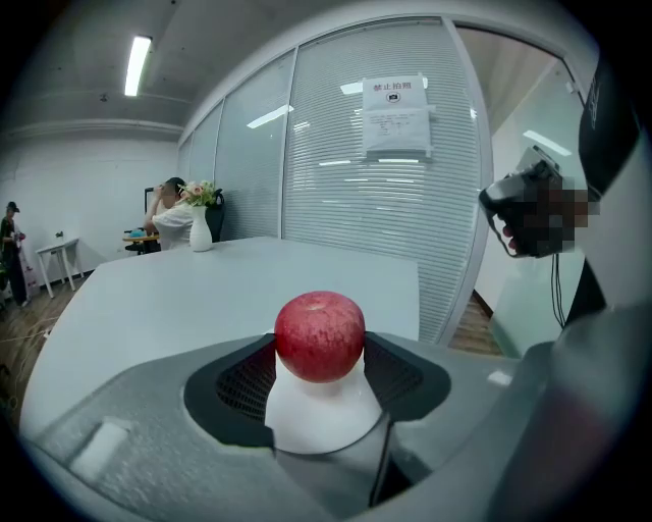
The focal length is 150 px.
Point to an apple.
(318,333)

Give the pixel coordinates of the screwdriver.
screwdriver not visible

